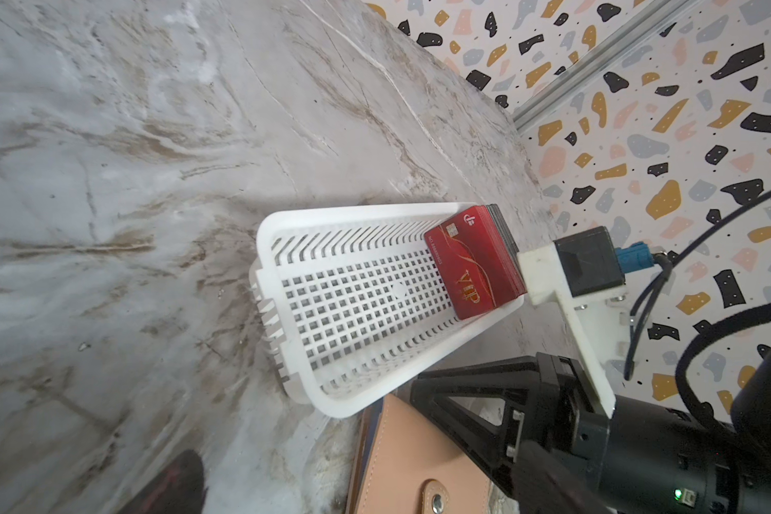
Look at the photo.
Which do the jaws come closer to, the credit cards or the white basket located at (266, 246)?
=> the white basket
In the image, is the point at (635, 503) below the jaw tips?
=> yes
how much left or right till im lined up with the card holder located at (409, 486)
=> right 0.031 m
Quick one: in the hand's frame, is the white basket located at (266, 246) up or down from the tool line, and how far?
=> up 0.020 m
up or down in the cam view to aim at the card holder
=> down
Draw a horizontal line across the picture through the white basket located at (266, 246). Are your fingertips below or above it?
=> below
